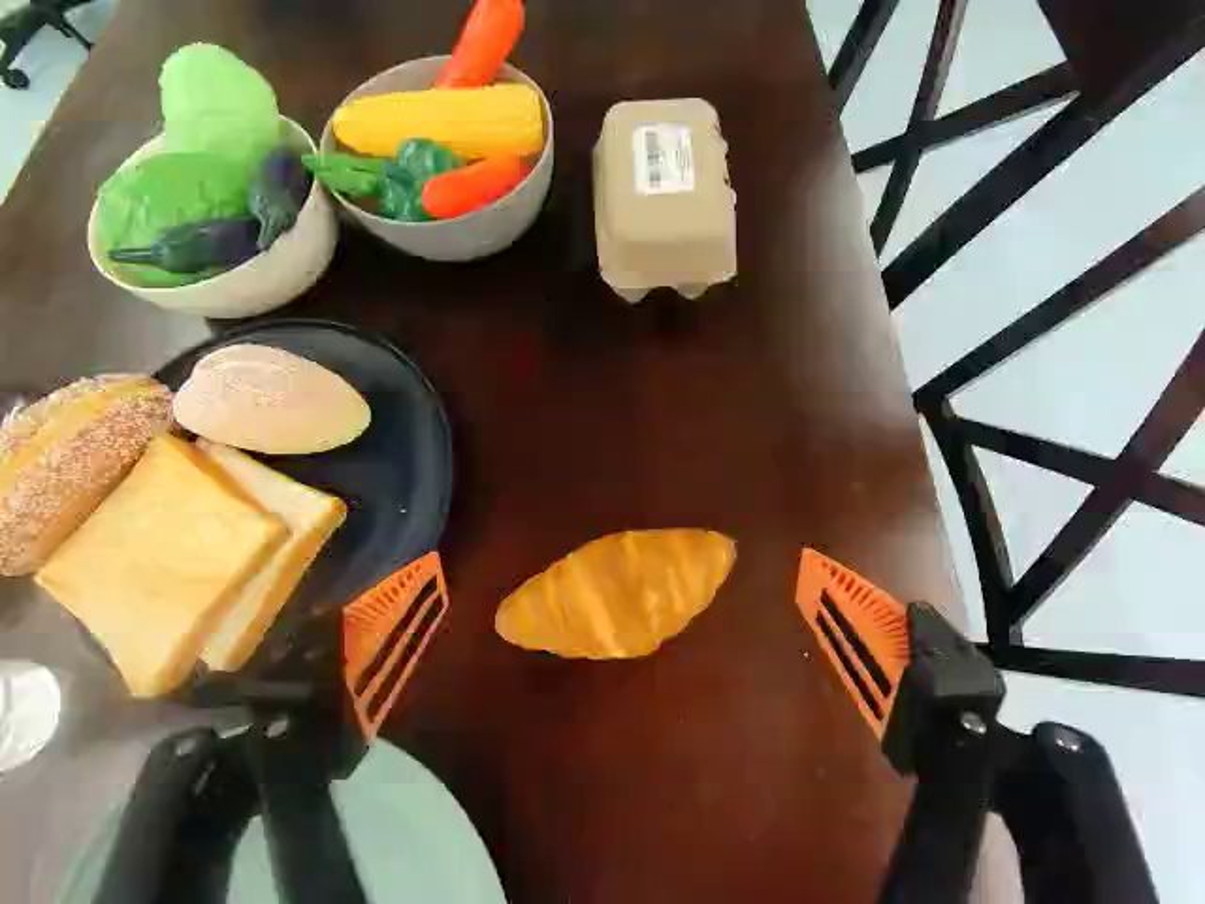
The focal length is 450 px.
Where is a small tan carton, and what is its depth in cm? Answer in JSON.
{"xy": [667, 198], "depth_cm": 28.3}
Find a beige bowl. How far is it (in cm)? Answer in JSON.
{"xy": [492, 228], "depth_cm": 30.4}
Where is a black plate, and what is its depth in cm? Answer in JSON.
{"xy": [417, 443], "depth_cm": 29.6}
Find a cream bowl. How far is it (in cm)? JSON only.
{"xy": [285, 274], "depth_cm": 29.9}
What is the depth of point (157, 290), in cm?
27.1
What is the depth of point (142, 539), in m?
0.24
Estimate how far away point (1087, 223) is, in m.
1.22
